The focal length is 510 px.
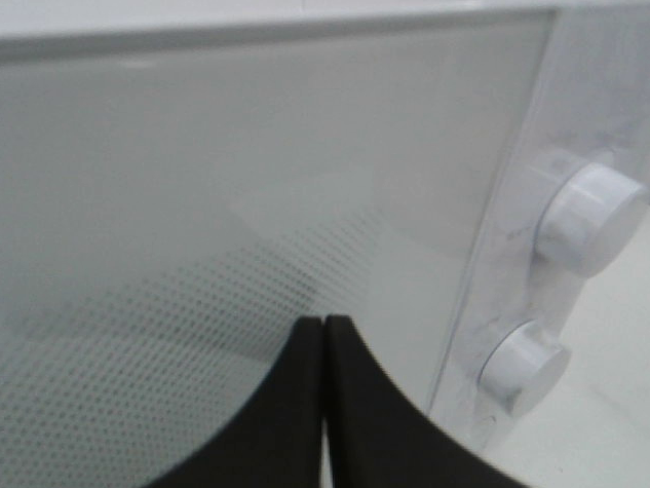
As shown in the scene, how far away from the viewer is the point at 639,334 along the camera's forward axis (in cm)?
38.5

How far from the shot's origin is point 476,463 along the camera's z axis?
0.213ft

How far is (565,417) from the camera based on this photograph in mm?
325

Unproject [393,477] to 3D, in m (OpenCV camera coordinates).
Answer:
(0.008, 0.027, 0.061)

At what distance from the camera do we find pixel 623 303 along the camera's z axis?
411 millimetres

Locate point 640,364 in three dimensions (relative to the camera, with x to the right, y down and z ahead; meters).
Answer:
(0.220, 0.083, 0.362)

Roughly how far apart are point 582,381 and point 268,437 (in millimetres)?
336

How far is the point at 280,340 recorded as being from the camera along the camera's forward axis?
131 millimetres

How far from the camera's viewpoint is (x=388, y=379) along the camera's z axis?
90 mm

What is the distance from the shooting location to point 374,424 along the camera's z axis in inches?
2.97

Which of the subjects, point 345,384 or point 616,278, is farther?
point 616,278

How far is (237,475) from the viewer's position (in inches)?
2.45

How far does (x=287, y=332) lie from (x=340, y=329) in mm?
26

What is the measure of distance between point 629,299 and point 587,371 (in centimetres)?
9.9

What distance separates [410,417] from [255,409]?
0.93 inches

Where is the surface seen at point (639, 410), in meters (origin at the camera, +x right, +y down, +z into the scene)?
(0.200, 0.105, 0.331)

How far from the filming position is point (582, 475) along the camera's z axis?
0.295 meters

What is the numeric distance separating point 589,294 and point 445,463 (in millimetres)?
405

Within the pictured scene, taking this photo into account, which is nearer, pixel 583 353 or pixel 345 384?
pixel 345 384

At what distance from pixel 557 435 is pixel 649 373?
3.74 inches
